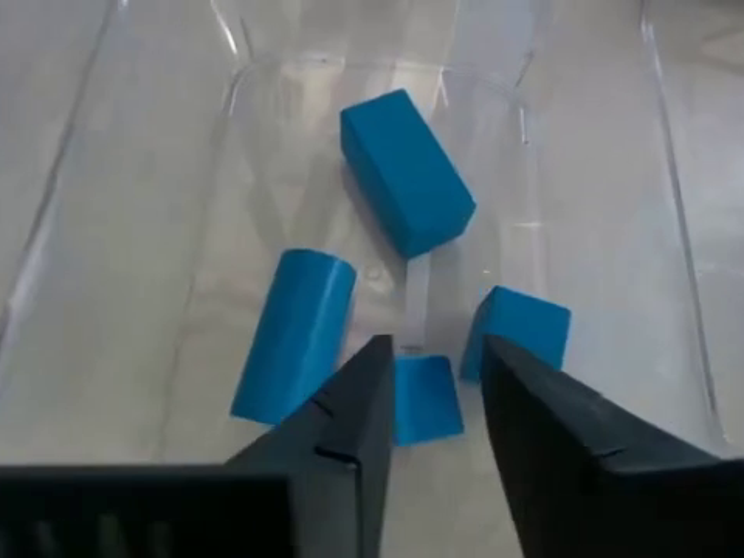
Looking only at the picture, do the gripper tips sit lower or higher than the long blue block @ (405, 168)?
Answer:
The gripper tips are lower in the picture.
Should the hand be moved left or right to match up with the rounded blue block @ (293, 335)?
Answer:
Easy: left.
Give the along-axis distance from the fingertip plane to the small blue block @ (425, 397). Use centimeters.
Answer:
About 4.0 cm, forward only.
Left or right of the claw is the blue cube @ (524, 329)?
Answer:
Right, I think.
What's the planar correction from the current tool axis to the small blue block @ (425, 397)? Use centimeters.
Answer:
Move the gripper 0.3 cm to the left and 3.7 cm down.
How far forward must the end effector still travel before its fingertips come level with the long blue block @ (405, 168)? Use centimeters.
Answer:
8.9 cm more.
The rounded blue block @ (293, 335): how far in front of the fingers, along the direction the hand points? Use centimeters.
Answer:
Estimated 4.2 cm.
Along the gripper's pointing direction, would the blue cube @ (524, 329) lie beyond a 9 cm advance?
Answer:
no
